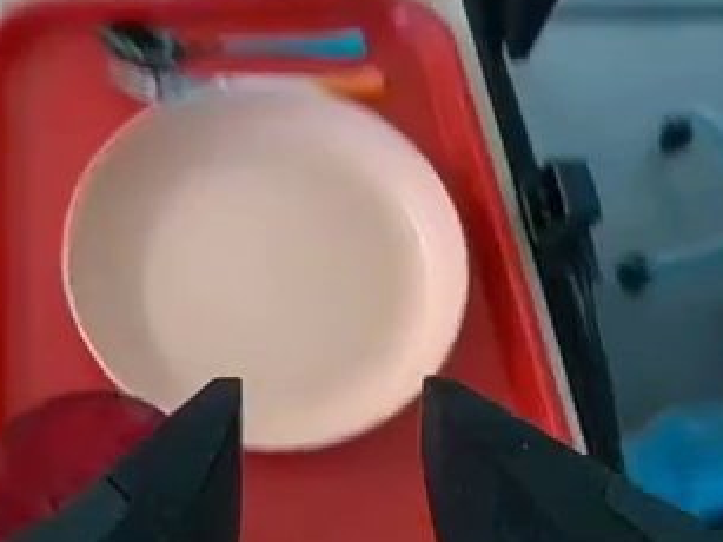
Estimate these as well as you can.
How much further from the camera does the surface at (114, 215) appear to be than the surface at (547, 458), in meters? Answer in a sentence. My estimate is 0.400m.
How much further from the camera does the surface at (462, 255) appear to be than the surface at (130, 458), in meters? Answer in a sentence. My estimate is 0.431m.
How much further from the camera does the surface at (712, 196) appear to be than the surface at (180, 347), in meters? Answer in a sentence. My estimate is 1.388m.
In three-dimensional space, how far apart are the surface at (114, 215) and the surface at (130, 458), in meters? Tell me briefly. ~0.432m
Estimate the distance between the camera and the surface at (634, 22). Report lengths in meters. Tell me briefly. Close to 2.068m.
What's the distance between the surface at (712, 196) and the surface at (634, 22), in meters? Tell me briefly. Straight line: 0.529m.
